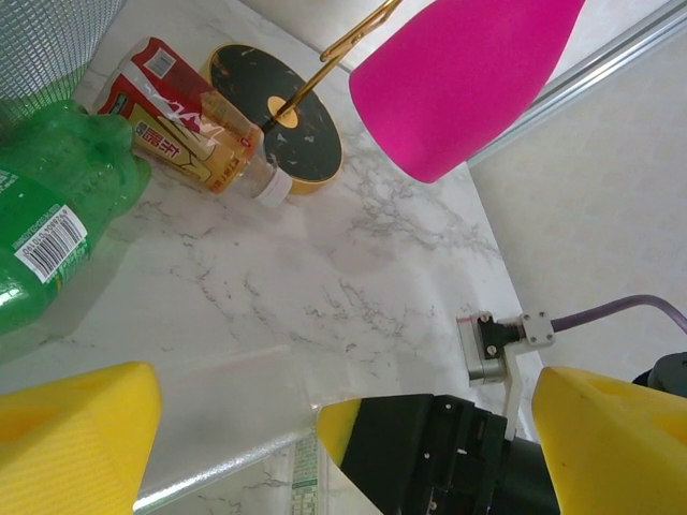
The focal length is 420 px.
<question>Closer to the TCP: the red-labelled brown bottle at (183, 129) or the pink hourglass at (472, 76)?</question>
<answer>pink hourglass</answer>
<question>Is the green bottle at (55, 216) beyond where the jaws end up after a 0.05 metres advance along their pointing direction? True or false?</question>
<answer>true</answer>
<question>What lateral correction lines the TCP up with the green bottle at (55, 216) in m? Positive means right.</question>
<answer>-0.122</answer>
